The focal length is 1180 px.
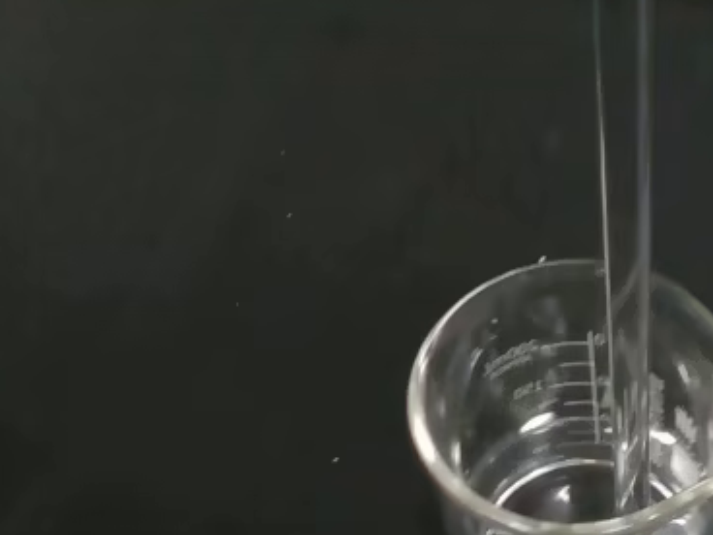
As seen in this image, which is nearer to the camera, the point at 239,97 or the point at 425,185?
the point at 425,185

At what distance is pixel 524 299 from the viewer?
0.26 m

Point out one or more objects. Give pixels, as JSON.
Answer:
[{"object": "small clear beaker", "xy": [584, 491]}, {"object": "thin glass rod", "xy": [632, 220]}]

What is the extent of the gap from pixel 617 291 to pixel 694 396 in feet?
0.09

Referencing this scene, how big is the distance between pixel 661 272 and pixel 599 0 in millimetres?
136

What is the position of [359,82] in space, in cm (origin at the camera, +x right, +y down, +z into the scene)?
(0.1, -7.0, 45.2)

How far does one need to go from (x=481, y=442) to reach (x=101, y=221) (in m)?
0.20

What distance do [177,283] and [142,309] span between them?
14 millimetres

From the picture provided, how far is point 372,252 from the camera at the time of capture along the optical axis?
396 millimetres

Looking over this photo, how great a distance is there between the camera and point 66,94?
0.48m

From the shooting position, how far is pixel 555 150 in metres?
0.41

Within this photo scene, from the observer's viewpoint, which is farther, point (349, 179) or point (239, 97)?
point (239, 97)

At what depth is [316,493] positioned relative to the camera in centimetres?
34.2

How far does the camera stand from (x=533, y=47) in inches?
17.61

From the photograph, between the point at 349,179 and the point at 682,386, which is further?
the point at 349,179

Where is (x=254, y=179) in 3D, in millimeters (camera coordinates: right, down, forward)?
(-36, -31, 429)

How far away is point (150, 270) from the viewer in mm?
410

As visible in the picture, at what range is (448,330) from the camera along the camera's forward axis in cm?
24.7
